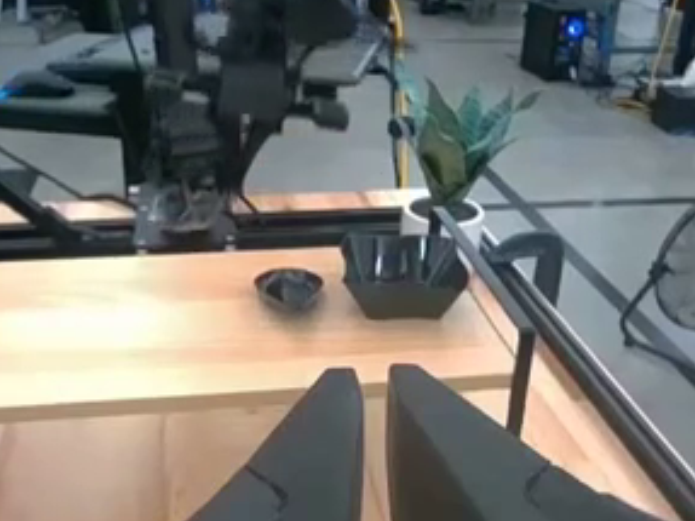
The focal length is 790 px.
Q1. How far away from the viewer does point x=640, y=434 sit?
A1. ~0.644 m.

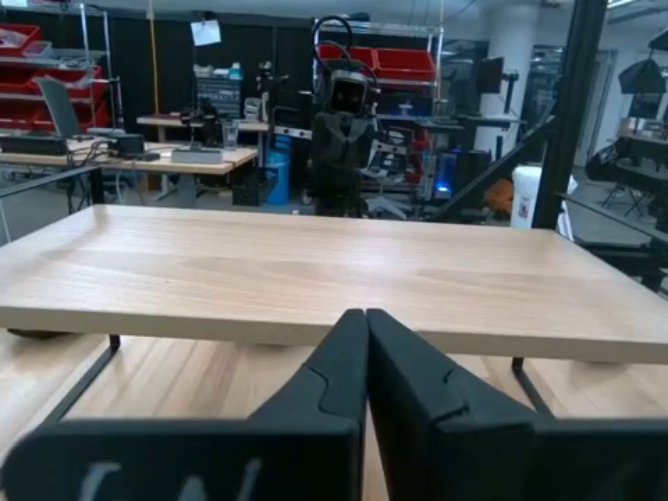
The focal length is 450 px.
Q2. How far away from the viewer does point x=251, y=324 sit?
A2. ~0.212 m.

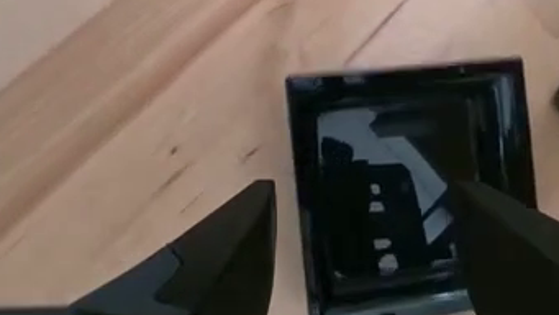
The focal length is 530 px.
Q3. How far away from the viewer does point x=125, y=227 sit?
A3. ~0.137 m.

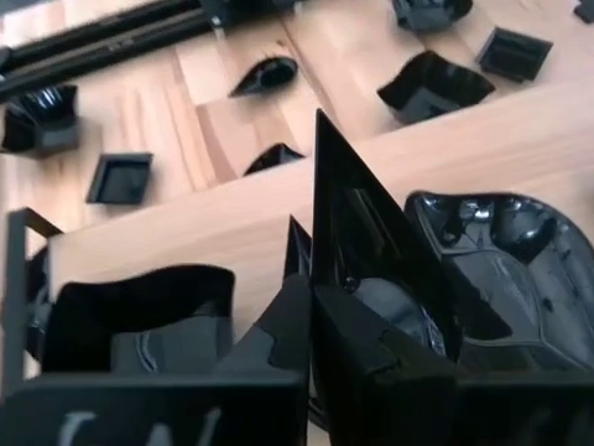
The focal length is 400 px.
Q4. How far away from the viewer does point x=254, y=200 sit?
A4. ~0.225 m.

